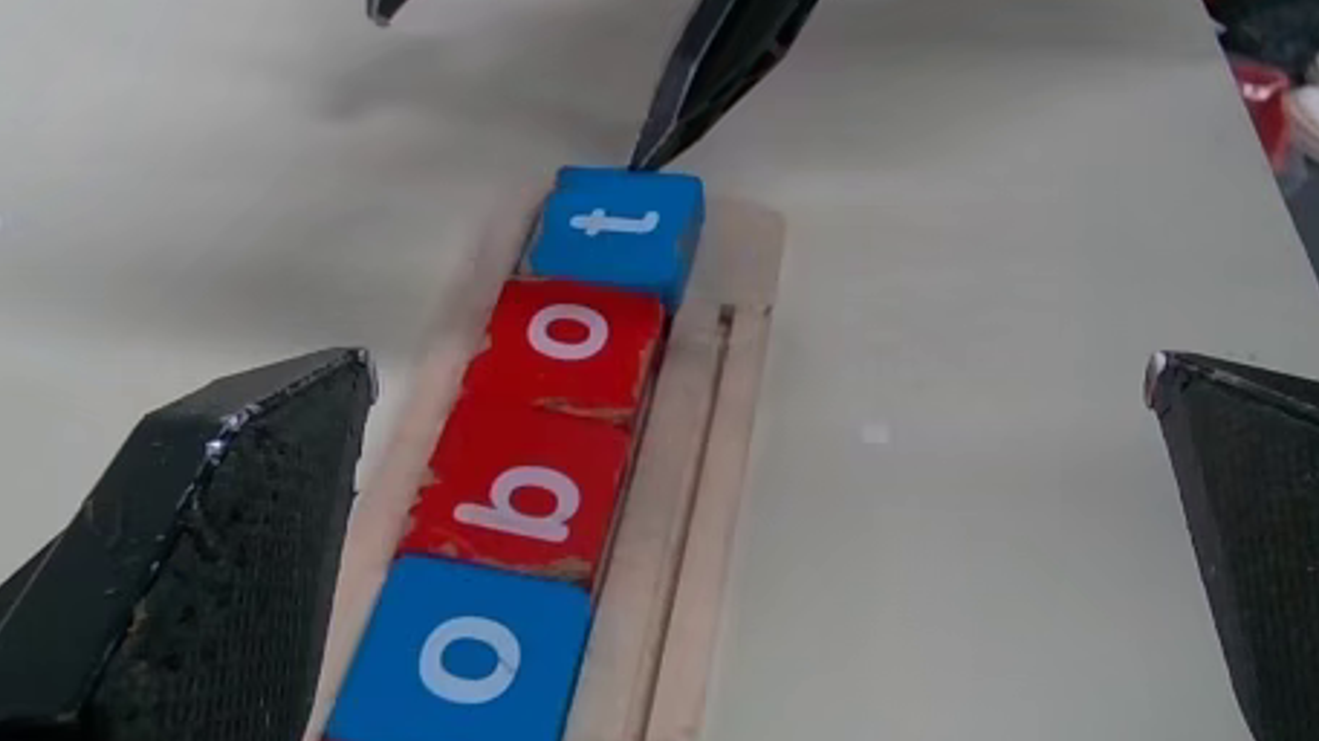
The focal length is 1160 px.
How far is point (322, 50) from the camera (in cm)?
27.9
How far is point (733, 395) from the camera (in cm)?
20.4
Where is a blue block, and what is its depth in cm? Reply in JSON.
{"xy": [470, 652], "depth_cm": 15.7}
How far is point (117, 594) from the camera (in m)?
0.061
